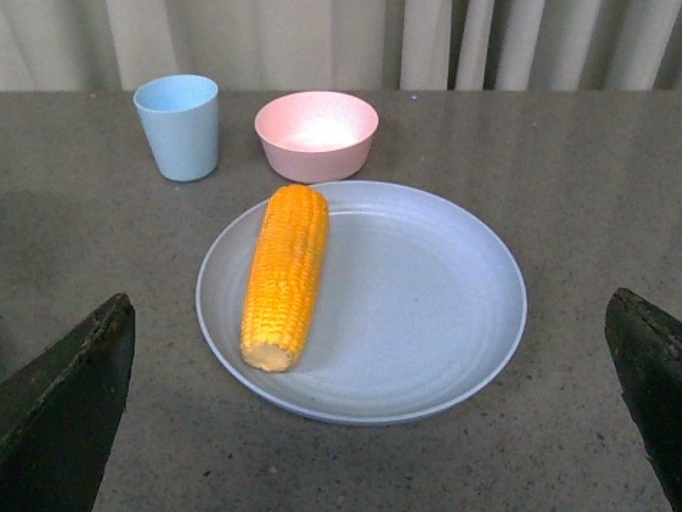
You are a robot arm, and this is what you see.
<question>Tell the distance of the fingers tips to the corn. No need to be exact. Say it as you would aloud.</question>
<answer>twenty-eight centimetres</answer>
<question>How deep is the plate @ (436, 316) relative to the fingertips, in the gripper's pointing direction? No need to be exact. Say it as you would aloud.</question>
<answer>twenty-two centimetres</answer>
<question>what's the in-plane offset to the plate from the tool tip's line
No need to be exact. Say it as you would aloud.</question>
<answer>right seven centimetres, down twenty-one centimetres</answer>
